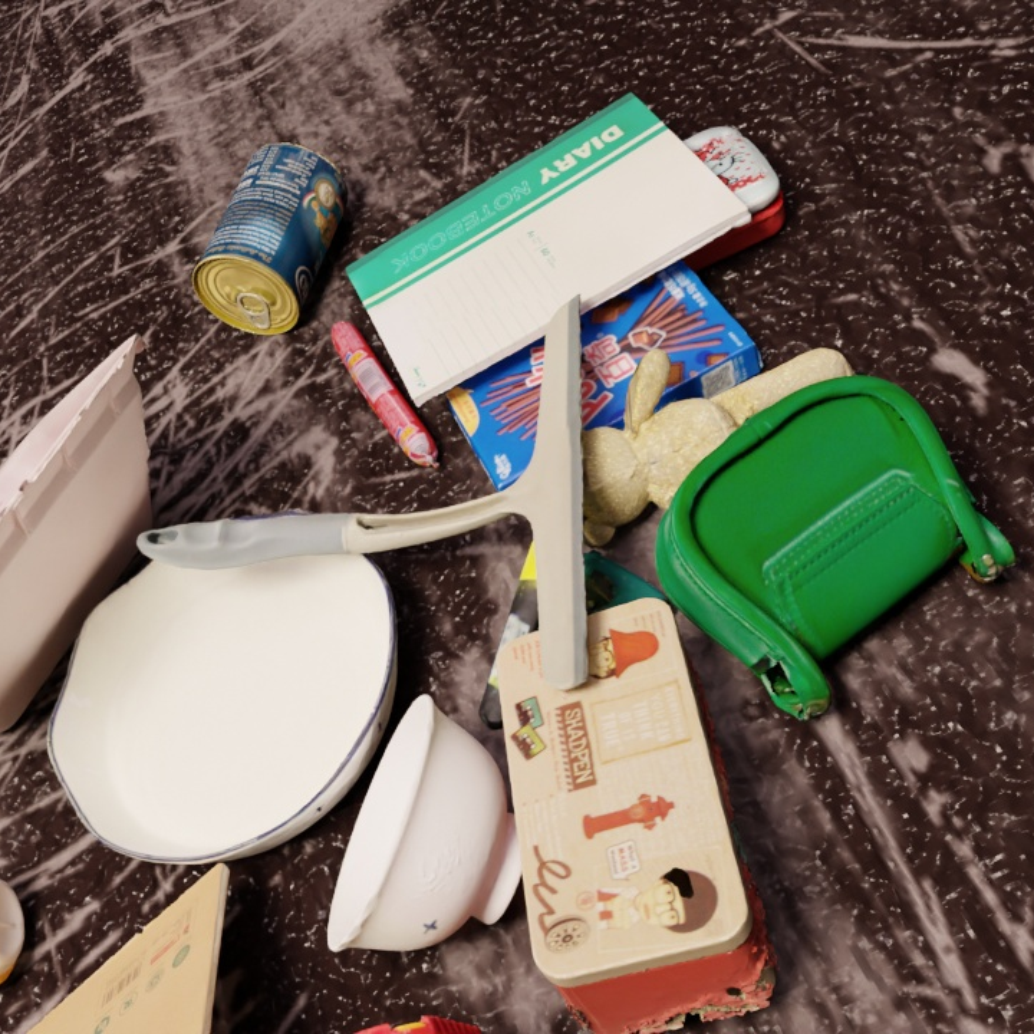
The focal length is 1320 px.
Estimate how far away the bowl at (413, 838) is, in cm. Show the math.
Edges: (429, 694), (338, 951)
Physical size ≈ 12.1 cm
Size in the image = √((429 − 338)² + (951 − 694)²) = 273 px
Distance = focal length × physical size / size in the image = 1320 × 12.1 / 273 = 58.5 cm
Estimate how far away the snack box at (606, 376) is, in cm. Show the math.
Edges: (472, 449), (728, 312)
Physical size ≈ 16.2 cm
Size in the image = √((728 − 472)² + (449 − 312)²) = 290 px
Distance = focal length × physical size / size in the image = 1320 × 16.2 / 290 = 73.7 cm
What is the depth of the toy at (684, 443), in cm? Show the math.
Edges: (583, 534), (838, 350)
Physical size ≈ 16.0 cm
Size in the image = √((838 − 583)² + (534 − 350)²) = 314 px
Distance = focal length × physical size / size in the image = 1320 × 16.0 / 314 = 67.3 cm
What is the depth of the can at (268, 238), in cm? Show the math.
Edges: (317, 154), (231, 327)
Physical size ≈ 13.1 cm
Size in the image = √((317 − 231)² + (327 − 154)²) = 193 px
Distance = focal length × physical size / size in the image = 1320 × 13.1 / 193 = 89.6 cm
